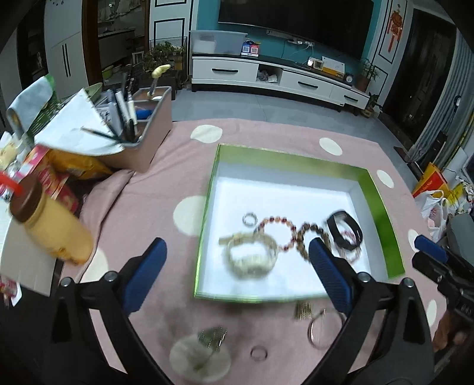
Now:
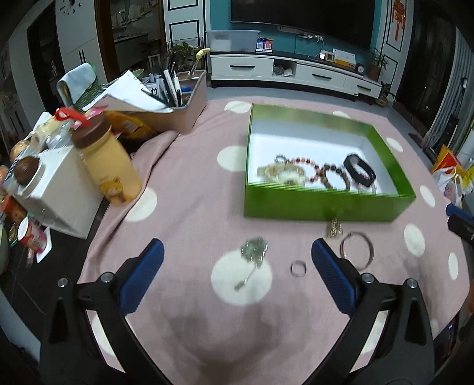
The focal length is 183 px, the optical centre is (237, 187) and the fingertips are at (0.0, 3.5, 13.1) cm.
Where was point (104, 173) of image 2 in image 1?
[49, 243]
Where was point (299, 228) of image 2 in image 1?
[264, 311]
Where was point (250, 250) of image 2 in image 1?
[207, 340]
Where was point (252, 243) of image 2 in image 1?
[209, 333]
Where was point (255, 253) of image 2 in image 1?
[212, 341]
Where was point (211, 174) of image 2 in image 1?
[166, 237]
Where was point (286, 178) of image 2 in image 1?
[251, 263]
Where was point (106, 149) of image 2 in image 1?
[45, 218]
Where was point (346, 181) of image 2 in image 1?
[328, 245]
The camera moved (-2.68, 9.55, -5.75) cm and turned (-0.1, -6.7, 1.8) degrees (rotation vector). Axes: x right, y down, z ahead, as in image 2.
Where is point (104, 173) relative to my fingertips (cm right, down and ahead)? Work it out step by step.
Match in image 1: (49, 243)
Lens distortion: too large to triangulate
Estimated depth ~ 20.5 cm
Right of the camera ~ -18.5 cm
Down from the camera ~ -2.0 cm
From the fingertips = (right, down, depth) - fingertips = (-18.5, -2.0, 20.5) - (0.0, 3.5, 13.1) = (-18.5, -5.5, 7.4) cm
Would closing now pinch that exact spot? no
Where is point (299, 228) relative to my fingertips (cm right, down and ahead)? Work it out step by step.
Match in image 1: (264, 311)
Lens distortion: too large to triangulate
Estimated depth ~ 23.9 cm
Right of the camera ~ 8.7 cm
Down from the camera ~ 5.7 cm
From the fingertips = (right, down, depth) - fingertips = (8.7, 5.7, 23.9) - (0.0, 3.5, 13.1) = (8.7, 2.2, 10.8) cm
Would closing now pinch that exact spot? no
